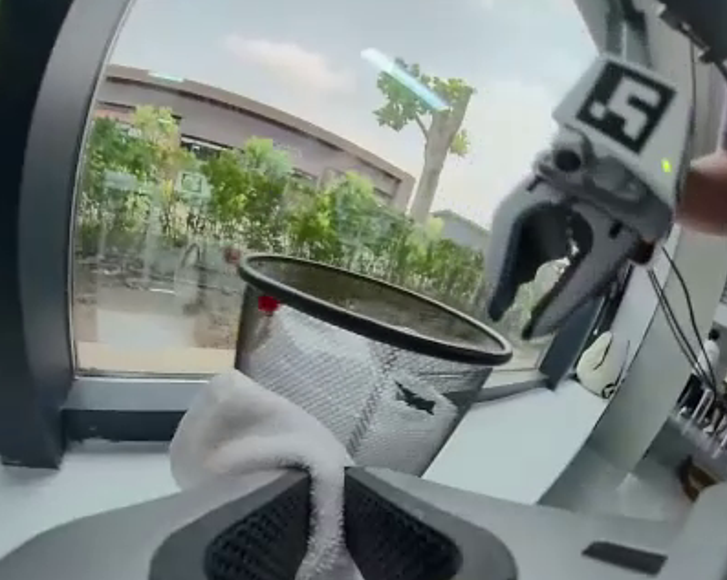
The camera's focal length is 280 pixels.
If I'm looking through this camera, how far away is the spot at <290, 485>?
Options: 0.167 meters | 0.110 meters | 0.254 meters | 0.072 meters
0.072 meters
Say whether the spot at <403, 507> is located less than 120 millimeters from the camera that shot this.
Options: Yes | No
Yes
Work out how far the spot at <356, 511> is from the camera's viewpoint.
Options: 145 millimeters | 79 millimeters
79 millimeters
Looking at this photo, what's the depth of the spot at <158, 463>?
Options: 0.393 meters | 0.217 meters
0.217 meters
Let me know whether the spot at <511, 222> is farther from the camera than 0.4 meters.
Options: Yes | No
No
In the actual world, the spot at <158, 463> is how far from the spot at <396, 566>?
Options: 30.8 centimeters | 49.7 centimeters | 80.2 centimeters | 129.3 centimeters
30.8 centimeters
